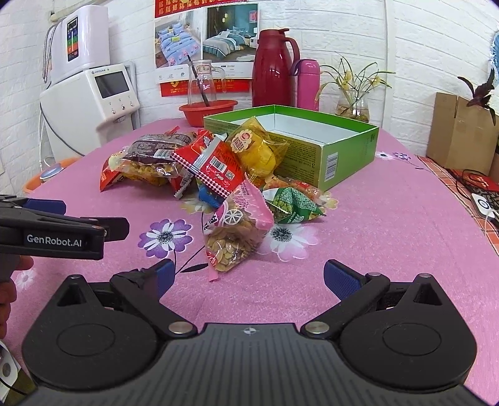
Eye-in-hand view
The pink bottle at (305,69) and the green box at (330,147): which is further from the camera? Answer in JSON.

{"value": "pink bottle"}

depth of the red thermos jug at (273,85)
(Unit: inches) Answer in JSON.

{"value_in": 24.2}

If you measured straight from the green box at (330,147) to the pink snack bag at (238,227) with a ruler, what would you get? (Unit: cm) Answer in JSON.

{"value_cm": 16.6}

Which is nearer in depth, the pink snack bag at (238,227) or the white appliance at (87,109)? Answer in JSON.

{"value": "pink snack bag"}

